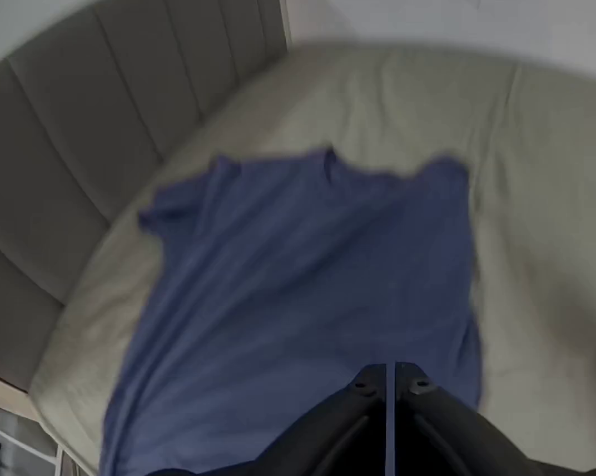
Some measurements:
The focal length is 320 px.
Depth-wise, which is further back, the spot at pixel x=430, y=430 or the spot at pixel x=184, y=50? Reply in plain English.
Answer:
The spot at pixel x=184, y=50, by depth.
Depth-wise, which is further back, the spot at pixel x=148, y=145 or the spot at pixel x=429, y=401? Reply in plain English.
Answer:
The spot at pixel x=148, y=145, by depth.
Depth-wise, which is further back, the spot at pixel x=467, y=427 or the spot at pixel x=234, y=80? Reply in plain English.
Answer:
The spot at pixel x=234, y=80, by depth.
Estimate the distance between the camera and the spot at pixel x=117, y=141. No need to be exact. Reply in plain English.
Answer:
Looks like 51 cm.
How long would a straight line from the spot at pixel x=430, y=430 to the spot at pixel x=117, y=141 be? No need to be exact. Reply in plain English.
Answer:
Close to 62 cm.
How far apart are the spot at pixel x=234, y=80 and the spot at pixel x=184, y=50 in real space, point to point? No need to be exact. Reply in plain English.
Answer:
They're about 19 cm apart.
